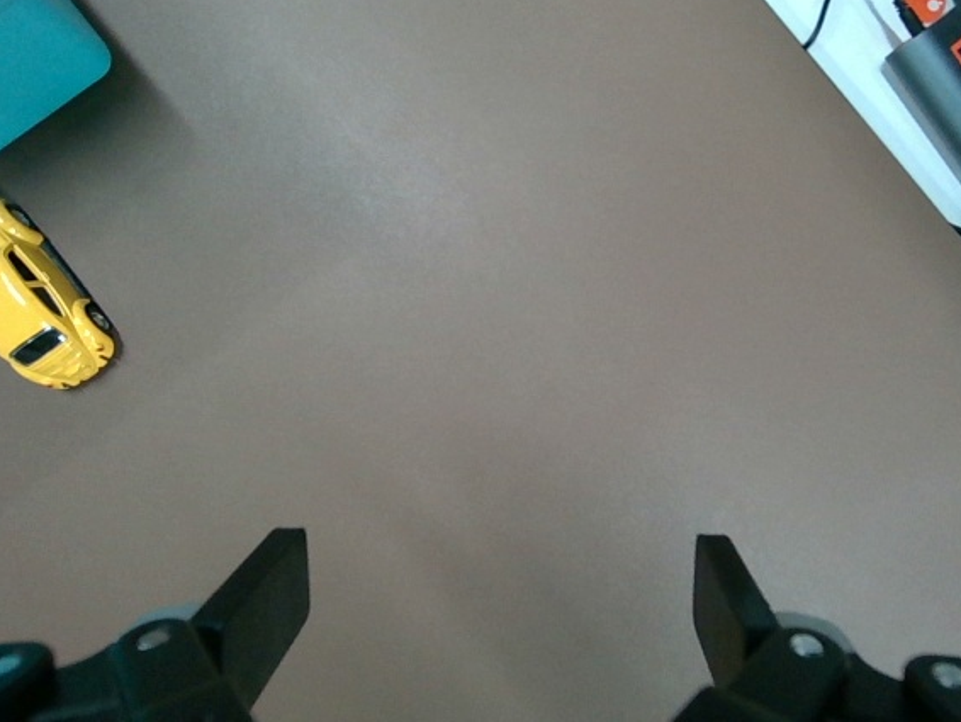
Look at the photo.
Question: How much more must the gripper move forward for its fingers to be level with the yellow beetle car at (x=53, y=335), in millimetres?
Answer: Around 177 millimetres forward.

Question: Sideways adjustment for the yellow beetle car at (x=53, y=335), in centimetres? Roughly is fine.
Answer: It's 24 centimetres to the left.

